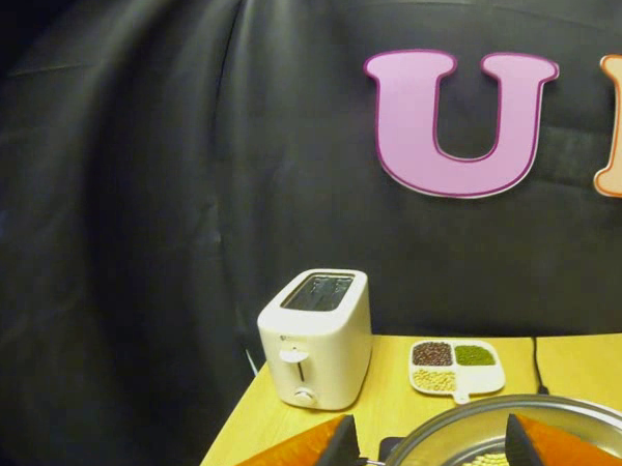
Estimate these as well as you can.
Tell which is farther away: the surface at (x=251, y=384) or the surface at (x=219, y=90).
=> surface at (x=219, y=90)
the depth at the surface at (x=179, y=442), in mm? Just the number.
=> 456
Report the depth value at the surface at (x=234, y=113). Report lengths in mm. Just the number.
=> 582
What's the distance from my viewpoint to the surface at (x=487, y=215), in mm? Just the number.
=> 473
